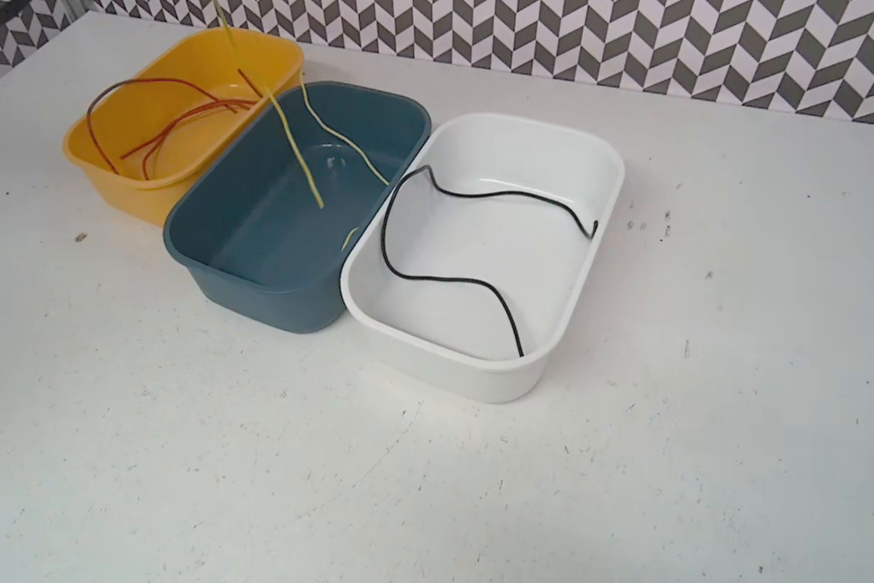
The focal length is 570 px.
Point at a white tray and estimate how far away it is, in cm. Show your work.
Pixel: (445, 321)
Edges: (392, 209), (582, 288)
Span in pixels = sqrt((582 - 392)**2 + (288 - 209)**2) = 206 px
Real span ~ 17.2 cm
Depth = focal length * real span / span in pixels = 570 * 17.2 / 206 = 47.6 cm
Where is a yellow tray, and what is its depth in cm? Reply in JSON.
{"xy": [136, 111], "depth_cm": 62.7}
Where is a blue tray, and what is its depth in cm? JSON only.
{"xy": [261, 250], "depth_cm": 56.3}
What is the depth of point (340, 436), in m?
0.44
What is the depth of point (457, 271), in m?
0.52
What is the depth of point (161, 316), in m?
0.54
